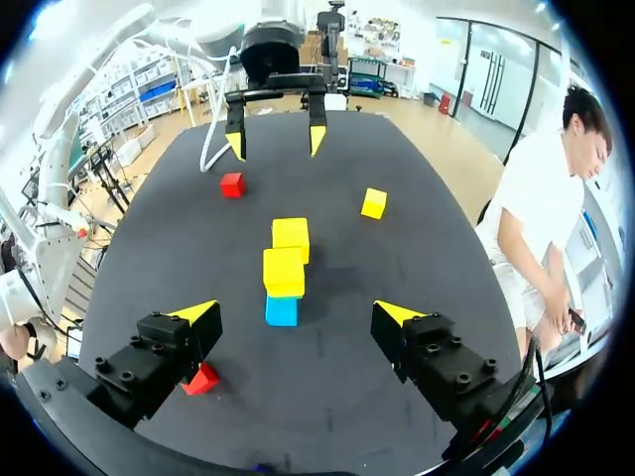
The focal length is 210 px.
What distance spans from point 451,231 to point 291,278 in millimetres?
287

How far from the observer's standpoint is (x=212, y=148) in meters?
0.453

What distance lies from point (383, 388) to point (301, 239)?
0.177 meters

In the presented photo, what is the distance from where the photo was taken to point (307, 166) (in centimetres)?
38.7

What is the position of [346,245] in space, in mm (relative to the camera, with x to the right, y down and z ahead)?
(57, 20, 274)

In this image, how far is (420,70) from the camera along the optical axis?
2.969m

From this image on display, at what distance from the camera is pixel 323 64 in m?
1.869

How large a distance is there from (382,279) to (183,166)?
0.462 meters

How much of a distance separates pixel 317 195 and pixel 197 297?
23.3 centimetres

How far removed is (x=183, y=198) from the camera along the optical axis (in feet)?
1.114

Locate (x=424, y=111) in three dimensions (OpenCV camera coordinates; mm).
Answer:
(2177, -2159, 2888)

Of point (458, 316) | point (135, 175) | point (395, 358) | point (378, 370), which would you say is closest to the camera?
point (395, 358)

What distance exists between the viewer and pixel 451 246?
0.870ft

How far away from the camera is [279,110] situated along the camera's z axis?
2594mm

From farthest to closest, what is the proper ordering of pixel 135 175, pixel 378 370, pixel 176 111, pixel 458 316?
pixel 176 111 → pixel 135 175 → pixel 458 316 → pixel 378 370

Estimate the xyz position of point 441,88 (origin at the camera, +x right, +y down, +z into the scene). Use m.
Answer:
(2.941, -3.048, 2.988)

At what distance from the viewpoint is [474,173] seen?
173.8 cm

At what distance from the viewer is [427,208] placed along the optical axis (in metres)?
0.315

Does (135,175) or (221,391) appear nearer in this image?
(221,391)

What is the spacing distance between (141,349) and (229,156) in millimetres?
439

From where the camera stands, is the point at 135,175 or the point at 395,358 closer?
the point at 395,358

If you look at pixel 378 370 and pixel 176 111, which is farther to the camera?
pixel 176 111

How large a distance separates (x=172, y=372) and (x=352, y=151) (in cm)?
45.9
